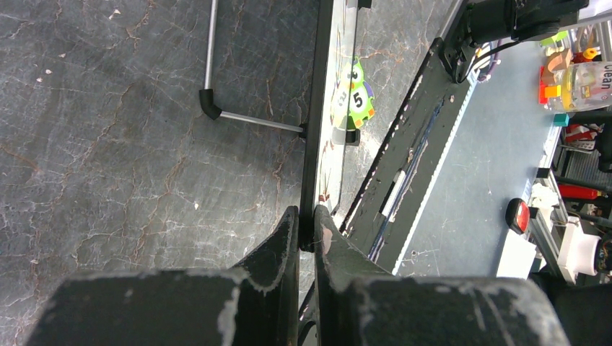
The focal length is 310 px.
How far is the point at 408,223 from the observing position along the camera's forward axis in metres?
0.44

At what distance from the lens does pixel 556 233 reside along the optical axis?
2.787 feet

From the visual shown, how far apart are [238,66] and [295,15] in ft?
0.28

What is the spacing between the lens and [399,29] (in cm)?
40.6

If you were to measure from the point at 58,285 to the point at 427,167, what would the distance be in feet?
1.44

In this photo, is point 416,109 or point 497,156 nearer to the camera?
point 416,109

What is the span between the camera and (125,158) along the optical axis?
0.742ft

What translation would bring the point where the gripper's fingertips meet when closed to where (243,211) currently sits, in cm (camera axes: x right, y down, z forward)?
(-6.0, 1.6, 13.8)

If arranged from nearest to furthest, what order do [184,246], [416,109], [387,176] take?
[184,246] < [387,176] < [416,109]

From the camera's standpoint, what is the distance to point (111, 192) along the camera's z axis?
0.22 metres

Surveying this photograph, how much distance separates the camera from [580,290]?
2.791 ft

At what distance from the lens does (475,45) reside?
0.50 m

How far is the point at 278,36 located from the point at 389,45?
0.551ft

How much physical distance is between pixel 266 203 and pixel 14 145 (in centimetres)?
18.4

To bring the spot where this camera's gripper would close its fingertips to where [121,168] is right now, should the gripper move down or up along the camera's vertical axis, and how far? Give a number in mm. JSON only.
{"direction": "up", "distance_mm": 23}

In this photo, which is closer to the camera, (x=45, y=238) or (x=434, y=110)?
(x=45, y=238)

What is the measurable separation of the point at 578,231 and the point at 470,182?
567 mm

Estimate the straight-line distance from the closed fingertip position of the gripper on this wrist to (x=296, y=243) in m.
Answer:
0.05

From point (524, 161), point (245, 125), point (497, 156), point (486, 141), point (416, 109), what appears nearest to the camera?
point (245, 125)

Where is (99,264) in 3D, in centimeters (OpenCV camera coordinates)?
(-15.1, 6.5, 22.1)

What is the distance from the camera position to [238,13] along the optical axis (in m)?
0.27

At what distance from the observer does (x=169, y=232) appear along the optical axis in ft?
0.82

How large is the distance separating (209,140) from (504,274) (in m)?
0.70

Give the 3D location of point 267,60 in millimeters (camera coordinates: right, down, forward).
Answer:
(-41, -107, 291)

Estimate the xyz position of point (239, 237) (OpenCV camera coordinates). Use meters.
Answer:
(-0.065, 0.058, 0.287)

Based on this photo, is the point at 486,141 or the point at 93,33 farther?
the point at 486,141

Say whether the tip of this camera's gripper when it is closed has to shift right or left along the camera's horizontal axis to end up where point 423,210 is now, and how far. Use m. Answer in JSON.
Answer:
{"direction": "right", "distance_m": 0.170}
